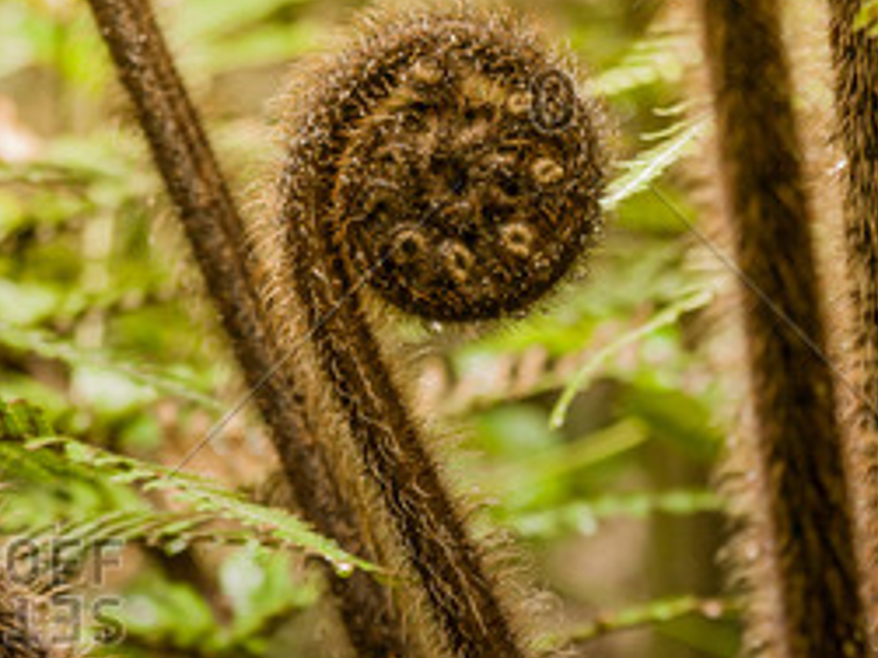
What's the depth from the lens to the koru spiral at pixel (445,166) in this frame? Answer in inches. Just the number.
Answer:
21.2
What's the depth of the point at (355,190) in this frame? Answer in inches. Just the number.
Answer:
21.3
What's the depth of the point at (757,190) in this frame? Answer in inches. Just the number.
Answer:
17.6
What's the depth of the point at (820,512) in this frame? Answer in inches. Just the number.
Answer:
17.7
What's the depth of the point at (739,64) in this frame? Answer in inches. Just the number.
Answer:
17.5
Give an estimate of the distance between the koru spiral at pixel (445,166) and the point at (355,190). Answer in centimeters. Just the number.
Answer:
1.9
